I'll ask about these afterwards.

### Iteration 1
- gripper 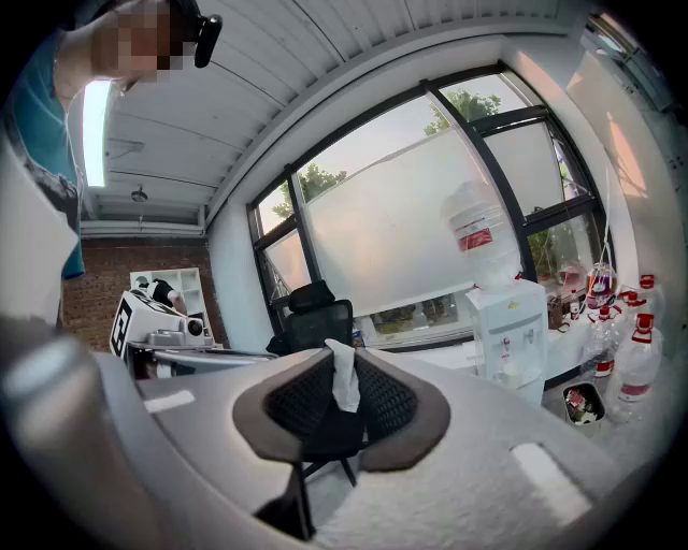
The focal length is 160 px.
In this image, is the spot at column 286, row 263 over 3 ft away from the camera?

yes

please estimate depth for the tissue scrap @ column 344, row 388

about 0.3 ft

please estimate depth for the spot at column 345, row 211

about 4.6 ft

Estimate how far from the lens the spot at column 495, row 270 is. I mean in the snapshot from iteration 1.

about 1.6 ft


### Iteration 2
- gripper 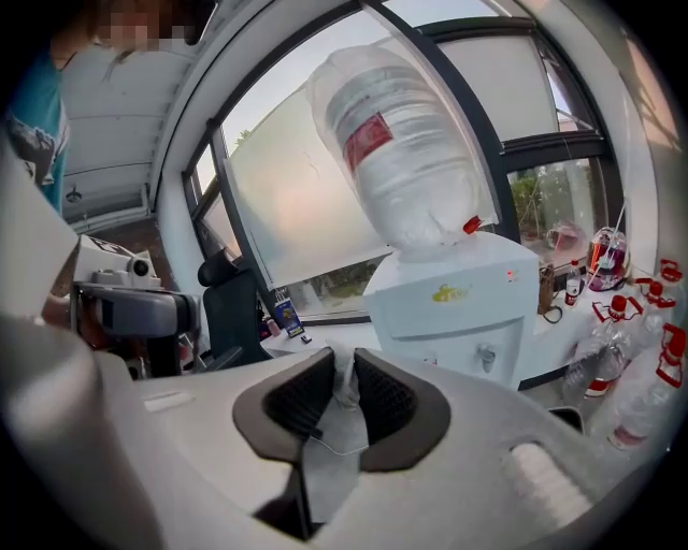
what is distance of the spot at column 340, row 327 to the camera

about 3.6 ft

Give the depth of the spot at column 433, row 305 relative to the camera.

about 0.8 ft

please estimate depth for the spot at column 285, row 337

about 4.0 ft

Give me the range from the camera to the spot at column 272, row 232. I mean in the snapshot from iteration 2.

about 3.8 ft

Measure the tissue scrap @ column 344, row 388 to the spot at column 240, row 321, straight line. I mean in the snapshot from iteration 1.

about 7.8 ft


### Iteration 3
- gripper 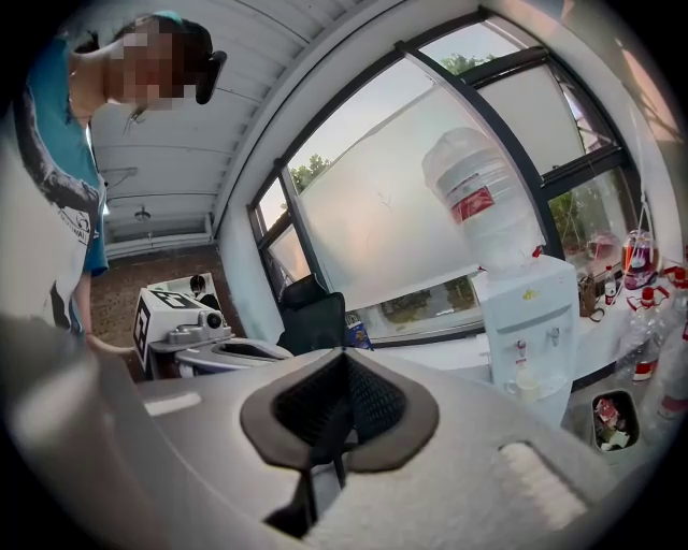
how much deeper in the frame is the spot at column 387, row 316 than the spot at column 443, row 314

about 1.0 ft

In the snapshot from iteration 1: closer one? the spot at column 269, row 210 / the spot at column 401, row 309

the spot at column 401, row 309

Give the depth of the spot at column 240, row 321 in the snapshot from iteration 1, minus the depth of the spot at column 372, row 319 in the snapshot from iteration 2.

5.4 ft

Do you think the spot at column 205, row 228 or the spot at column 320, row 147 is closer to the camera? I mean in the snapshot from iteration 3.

the spot at column 320, row 147

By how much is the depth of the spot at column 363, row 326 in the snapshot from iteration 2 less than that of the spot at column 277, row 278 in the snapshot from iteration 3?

3.6 ft

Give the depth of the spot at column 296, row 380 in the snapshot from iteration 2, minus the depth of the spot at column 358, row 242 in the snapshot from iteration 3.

-3.9 ft

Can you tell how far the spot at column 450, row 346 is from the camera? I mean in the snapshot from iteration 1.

about 3.3 ft

